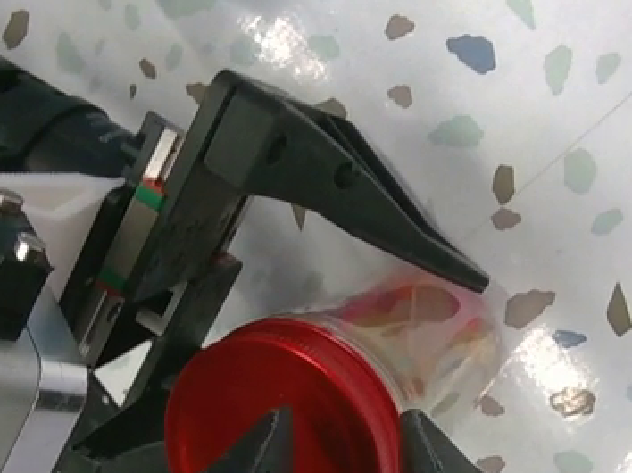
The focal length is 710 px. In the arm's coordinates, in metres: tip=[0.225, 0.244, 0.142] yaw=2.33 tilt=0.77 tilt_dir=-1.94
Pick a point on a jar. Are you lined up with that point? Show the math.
Jar: at (409, 345)
Where the gripper would land if lowered straight down: (412, 373)
Offset right in the image ~ -0.002 m
Offset up in the image ~ 0.006 m
Image right, in the arm's axes = (cos(yaw), sin(yaw)) = (cos(2.33), sin(2.33)) = (-0.688, 0.725)
Image up, in the arm's axes = (-sin(yaw), cos(yaw)) = (-0.725, -0.688)
Move = offset right * image right + offset up * image up = -0.002 * (-0.688, 0.725) + 0.006 * (-0.725, -0.688) = (-0.003, -0.006) m
Goal = tip + move = (0.225, 0.244) + (-0.003, -0.006) = (0.222, 0.238) m
Length of the move = sqrt((-0.003)**2 + (-0.006)**2) = 0.007 m
Lined up (within 0.02 m)? 0.007 < 0.02, so yes
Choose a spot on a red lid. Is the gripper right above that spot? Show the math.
Red lid: at (277, 363)
Where the gripper would land if lowered straight down: (412, 373)
Offset right in the image ~ -0.020 m
Offset up in the image ~ 0.009 m
Image right, in the arm's axes = (cos(yaw), sin(yaw)) = (cos(2.33), sin(2.33)) = (-0.688, 0.725)
Image up, in the arm's axes = (-sin(yaw), cos(yaw)) = (-0.725, -0.688)
Move = offset right * image right + offset up * image up = -0.020 * (-0.688, 0.725) + 0.009 * (-0.725, -0.688) = (0.007, -0.021) m
Goal = tip + move = (0.225, 0.244) + (0.007, -0.021) = (0.232, 0.223) m
Length of the move = sqrt(0.007**2 + (-0.021)**2) = 0.022 m
Lined up (within 0.02 m)? 0.022 >= 0.02, so no
